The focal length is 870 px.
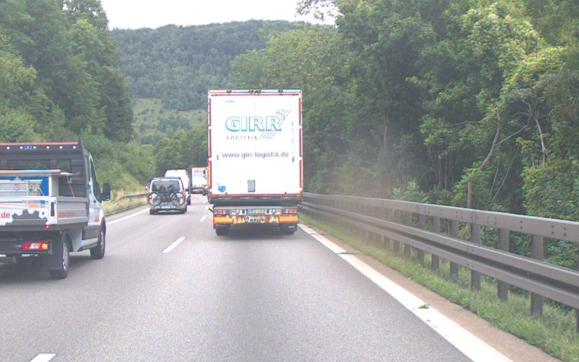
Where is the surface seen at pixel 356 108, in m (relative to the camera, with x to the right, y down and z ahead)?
(3.45, -3.56, 45.02)

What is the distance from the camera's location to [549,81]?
88.2 ft

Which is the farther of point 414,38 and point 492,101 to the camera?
point 414,38

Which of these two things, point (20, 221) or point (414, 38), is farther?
point (414, 38)

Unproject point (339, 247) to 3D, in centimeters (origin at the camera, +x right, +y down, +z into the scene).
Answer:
(119, 154, 2097)

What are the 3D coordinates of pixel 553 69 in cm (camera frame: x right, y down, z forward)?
(828, -333, 2755)

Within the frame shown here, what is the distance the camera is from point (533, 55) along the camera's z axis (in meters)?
29.9

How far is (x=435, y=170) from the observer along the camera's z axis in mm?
42222

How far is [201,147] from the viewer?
22778mm

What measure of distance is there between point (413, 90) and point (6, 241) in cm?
3041

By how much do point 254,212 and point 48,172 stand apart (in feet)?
31.8

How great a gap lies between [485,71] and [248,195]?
11.4 m

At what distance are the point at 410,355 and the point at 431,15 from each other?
30093 mm

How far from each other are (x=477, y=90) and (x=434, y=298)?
20796 millimetres

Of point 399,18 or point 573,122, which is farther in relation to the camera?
point 399,18

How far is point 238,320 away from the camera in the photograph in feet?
32.8

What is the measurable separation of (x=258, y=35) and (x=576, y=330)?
48086mm

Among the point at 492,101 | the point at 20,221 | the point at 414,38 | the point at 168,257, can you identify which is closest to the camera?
the point at 20,221

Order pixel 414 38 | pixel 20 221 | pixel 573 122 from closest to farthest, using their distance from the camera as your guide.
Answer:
pixel 20 221 < pixel 573 122 < pixel 414 38

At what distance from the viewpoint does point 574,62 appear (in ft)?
74.0

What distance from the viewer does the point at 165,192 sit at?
1780 inches

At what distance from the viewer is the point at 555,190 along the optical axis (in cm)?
2235

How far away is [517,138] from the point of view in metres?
32.2
